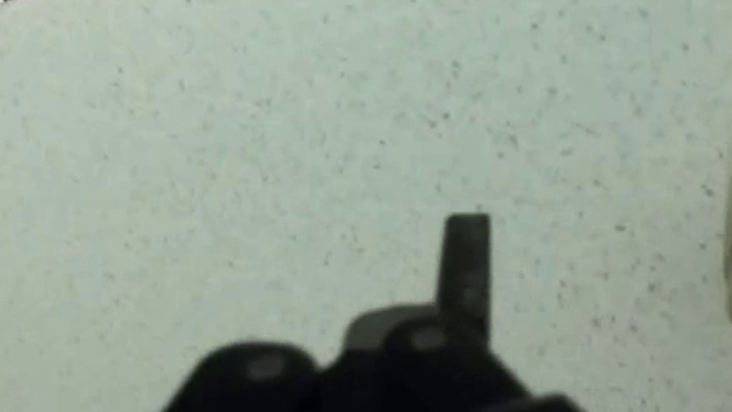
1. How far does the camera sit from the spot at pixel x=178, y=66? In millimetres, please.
approximately 344 millimetres
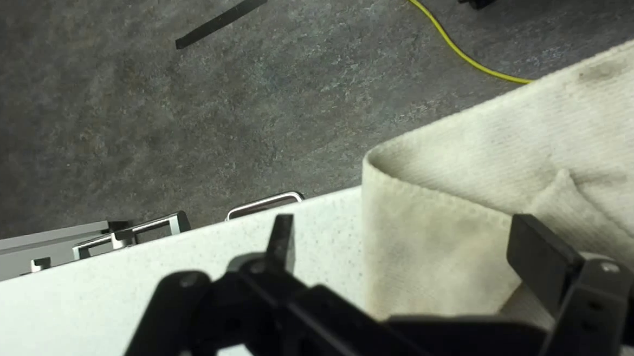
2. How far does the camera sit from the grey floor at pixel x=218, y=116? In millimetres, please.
approximately 1522 millimetres
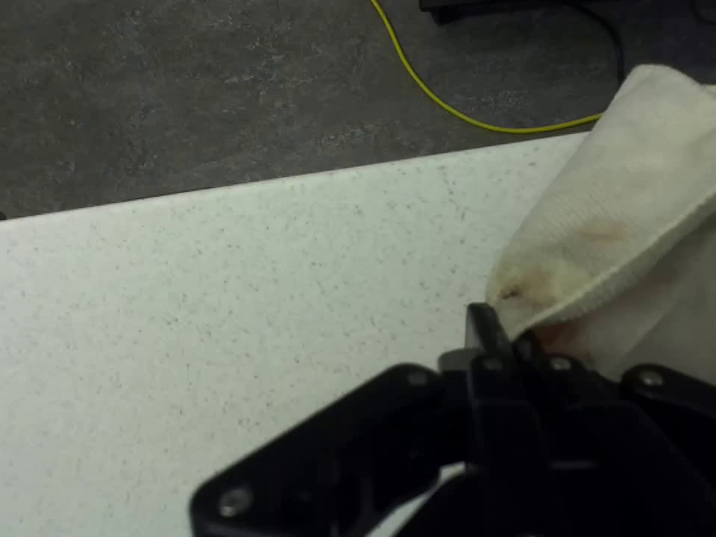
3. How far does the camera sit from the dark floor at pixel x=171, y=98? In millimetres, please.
approximately 1321 millimetres
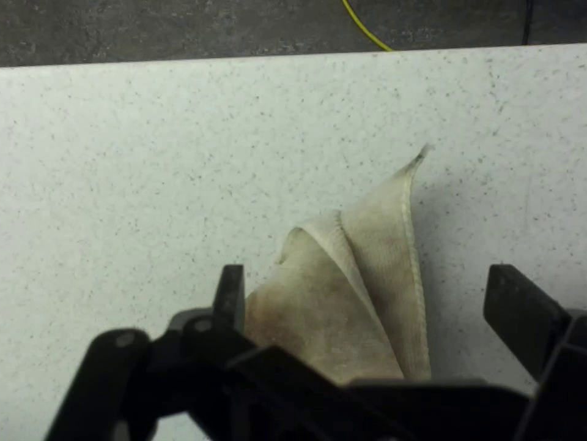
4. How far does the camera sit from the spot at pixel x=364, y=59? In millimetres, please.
approximately 250 millimetres
